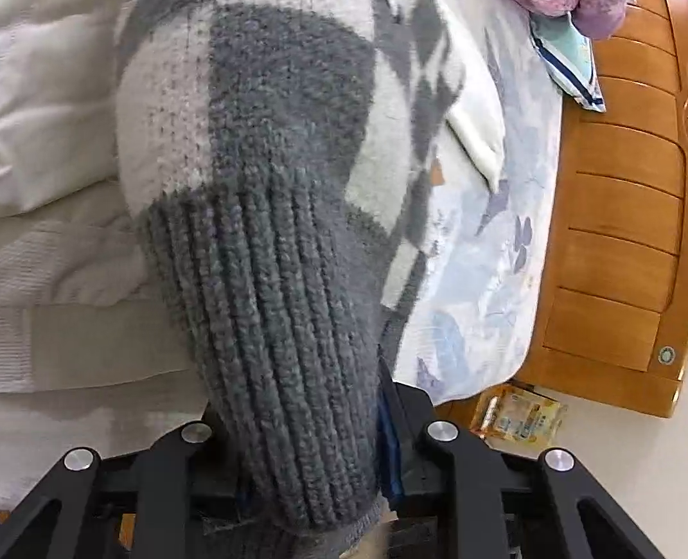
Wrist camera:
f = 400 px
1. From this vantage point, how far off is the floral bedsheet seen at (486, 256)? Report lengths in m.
0.650
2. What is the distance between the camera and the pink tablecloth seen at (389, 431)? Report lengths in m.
Not found
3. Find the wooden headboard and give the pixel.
(634, 205)
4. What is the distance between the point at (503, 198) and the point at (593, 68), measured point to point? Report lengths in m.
0.685
